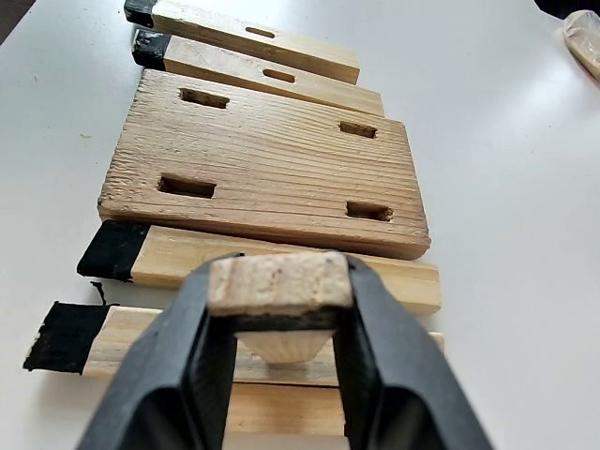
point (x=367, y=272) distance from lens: 0.07 m
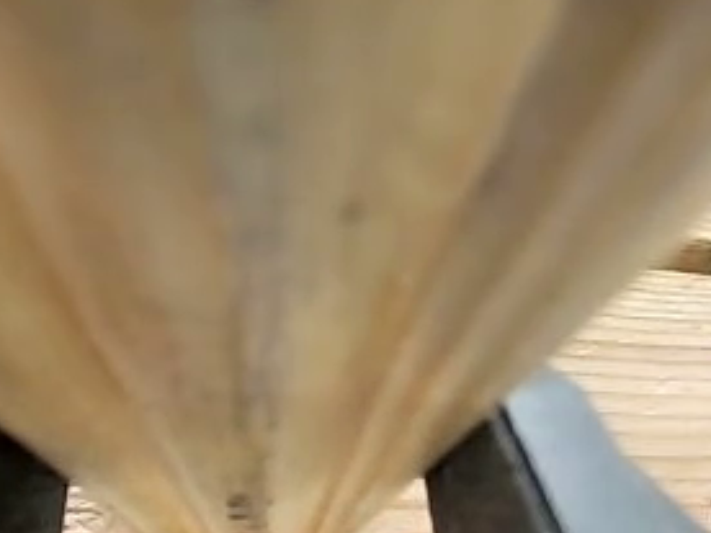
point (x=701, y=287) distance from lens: 0.17 m
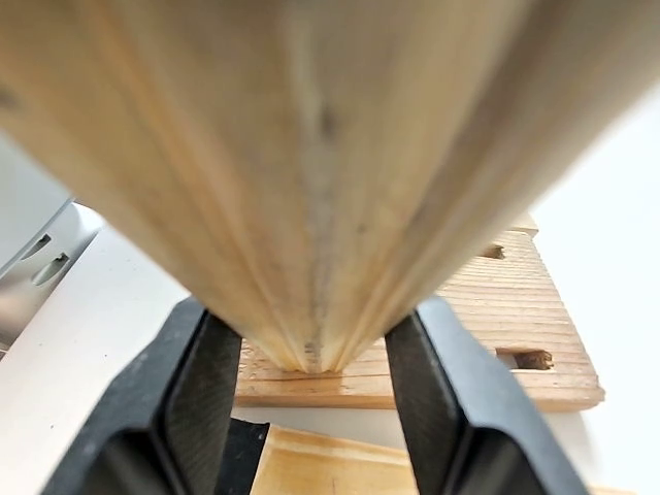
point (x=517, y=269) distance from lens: 0.15 m
